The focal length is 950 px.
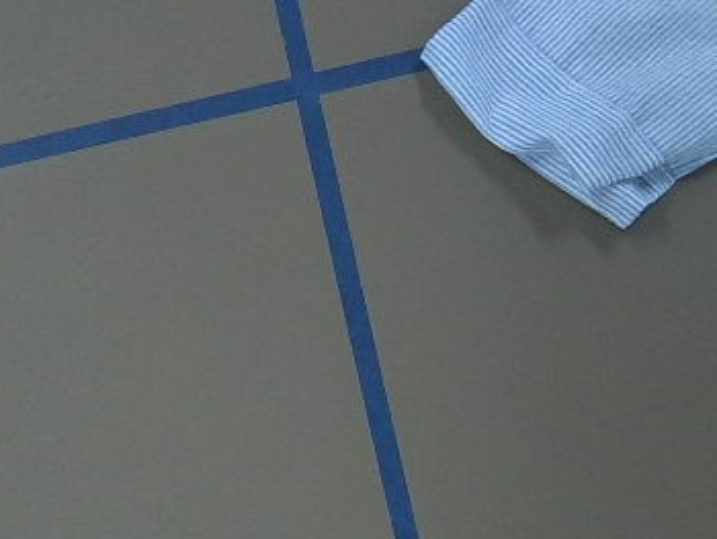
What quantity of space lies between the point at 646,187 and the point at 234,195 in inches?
6.86

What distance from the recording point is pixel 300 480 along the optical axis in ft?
1.313

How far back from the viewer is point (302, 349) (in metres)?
0.406

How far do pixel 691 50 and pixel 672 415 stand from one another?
0.154 metres

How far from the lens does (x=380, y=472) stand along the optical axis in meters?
0.401

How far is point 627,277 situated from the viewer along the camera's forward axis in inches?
16.19

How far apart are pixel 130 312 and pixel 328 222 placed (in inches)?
3.71

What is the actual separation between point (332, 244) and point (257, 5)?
0.359ft

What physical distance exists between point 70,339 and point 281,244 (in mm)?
100

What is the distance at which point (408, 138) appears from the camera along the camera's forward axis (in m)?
0.418

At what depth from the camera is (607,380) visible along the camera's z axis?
406 millimetres

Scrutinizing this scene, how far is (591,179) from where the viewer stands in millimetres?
403

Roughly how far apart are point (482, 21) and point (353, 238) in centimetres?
10.6

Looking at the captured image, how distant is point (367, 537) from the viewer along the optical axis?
1.304ft

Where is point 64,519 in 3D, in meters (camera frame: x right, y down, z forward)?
(-0.126, 0.107, 0.398)

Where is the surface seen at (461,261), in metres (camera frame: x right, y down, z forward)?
(0.044, -0.003, 0.412)

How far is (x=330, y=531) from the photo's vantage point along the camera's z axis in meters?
0.398

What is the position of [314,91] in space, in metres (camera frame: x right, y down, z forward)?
(-0.019, -0.076, 0.419)
